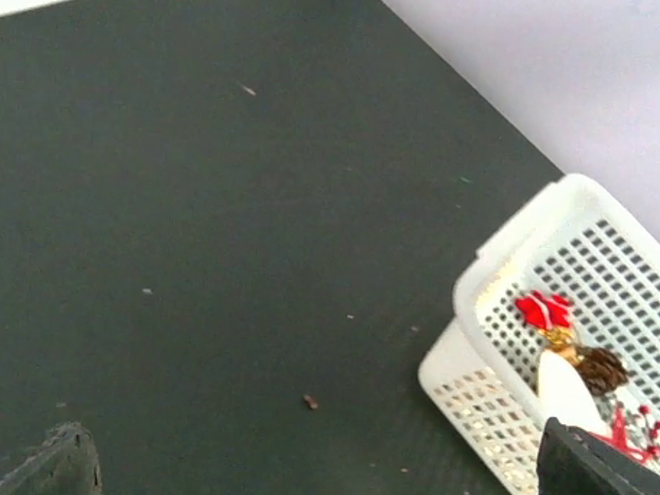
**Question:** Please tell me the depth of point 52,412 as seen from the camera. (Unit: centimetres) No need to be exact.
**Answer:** about 29 cm

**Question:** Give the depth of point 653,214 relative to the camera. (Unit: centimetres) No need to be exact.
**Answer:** about 75 cm

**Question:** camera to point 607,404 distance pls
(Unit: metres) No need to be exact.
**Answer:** about 0.50 m

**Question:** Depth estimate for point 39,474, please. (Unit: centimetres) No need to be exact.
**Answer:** about 7 cm

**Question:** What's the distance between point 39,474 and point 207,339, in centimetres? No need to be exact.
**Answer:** about 29 cm

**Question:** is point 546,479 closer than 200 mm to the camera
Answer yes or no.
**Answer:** yes

